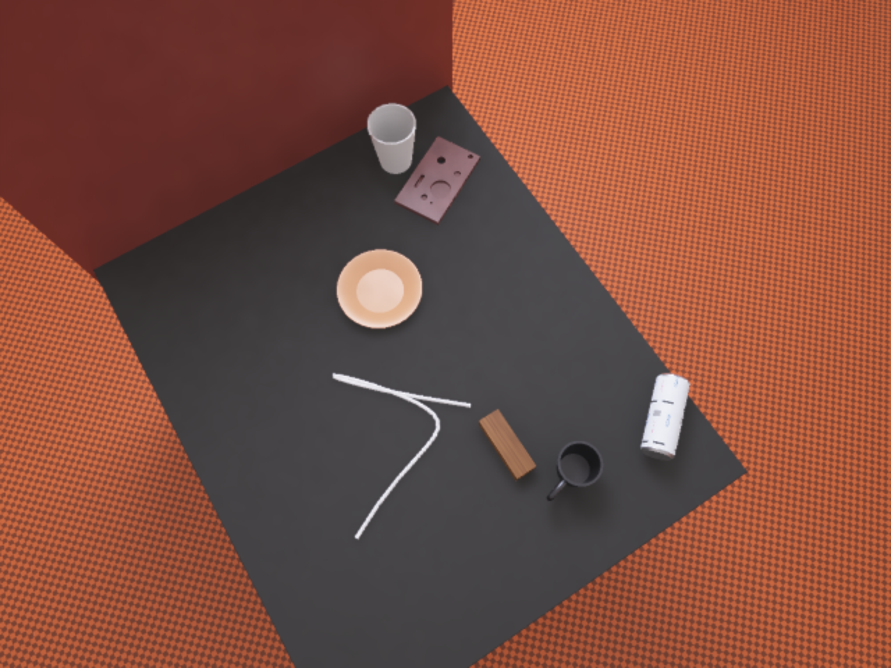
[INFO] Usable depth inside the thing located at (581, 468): 5.7 centimeters
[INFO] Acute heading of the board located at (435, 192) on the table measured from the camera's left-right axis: 61°
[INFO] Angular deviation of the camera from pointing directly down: 20°
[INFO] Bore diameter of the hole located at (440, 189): 3.9 centimeters
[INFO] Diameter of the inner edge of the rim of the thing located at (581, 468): 6.3 centimeters
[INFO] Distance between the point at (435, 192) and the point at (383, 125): 15.3 centimeters
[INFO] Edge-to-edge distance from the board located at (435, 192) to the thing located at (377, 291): 9.1 centimeters
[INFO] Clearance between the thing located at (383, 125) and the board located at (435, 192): 1.5 centimeters
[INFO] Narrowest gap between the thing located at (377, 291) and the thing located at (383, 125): 16.7 centimeters
